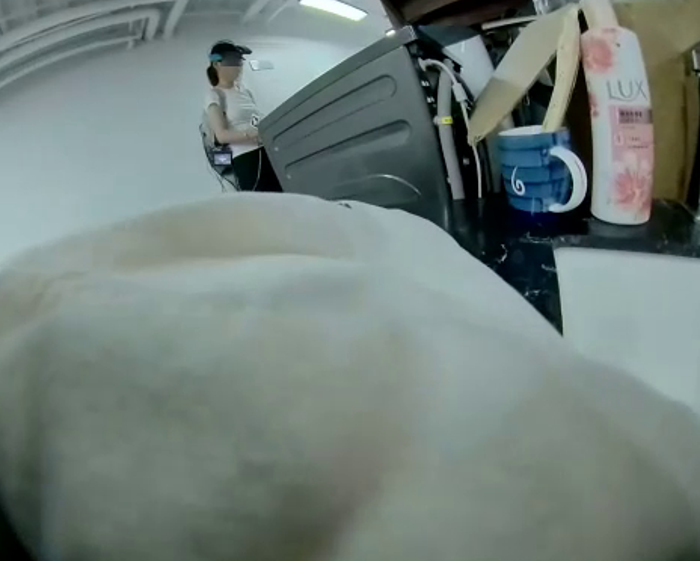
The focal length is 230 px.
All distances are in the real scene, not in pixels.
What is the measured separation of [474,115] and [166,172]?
1839 mm

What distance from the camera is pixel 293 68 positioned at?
6.175 feet

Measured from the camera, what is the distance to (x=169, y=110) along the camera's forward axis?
1108 millimetres

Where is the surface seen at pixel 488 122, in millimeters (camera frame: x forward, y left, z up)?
(249, -194, 204)

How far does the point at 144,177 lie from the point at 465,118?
183.8 cm

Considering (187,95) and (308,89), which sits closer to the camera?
(308,89)

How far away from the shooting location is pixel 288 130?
52.9cm

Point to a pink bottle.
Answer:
(617, 109)

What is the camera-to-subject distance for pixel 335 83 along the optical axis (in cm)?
38.7

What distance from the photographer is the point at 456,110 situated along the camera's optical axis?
14.15 inches

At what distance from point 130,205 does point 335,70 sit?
5.259 ft

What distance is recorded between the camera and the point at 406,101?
356mm

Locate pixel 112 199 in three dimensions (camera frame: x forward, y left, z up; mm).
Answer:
(941, 1541, 516)

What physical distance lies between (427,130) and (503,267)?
1.092 feet

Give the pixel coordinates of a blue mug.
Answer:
[536,169]

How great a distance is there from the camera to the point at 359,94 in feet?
1.257

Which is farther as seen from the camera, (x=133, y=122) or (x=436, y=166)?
(x=133, y=122)

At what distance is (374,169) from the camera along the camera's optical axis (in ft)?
1.598

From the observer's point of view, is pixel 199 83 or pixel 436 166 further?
pixel 199 83
